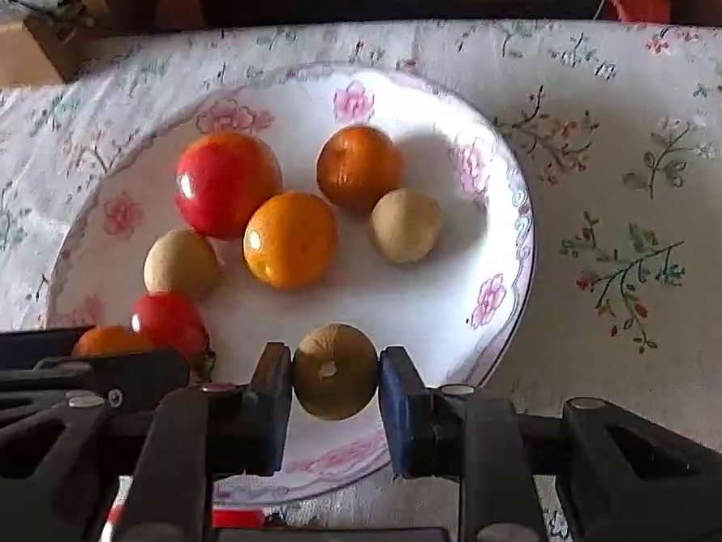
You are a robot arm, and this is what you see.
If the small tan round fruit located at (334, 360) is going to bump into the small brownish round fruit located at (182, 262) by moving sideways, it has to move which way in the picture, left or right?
Left
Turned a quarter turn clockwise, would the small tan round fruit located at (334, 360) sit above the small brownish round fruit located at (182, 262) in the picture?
No
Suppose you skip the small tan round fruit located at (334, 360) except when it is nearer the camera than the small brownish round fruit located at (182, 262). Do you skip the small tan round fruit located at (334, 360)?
No
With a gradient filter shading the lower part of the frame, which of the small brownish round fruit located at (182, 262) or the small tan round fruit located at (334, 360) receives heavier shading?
The small tan round fruit
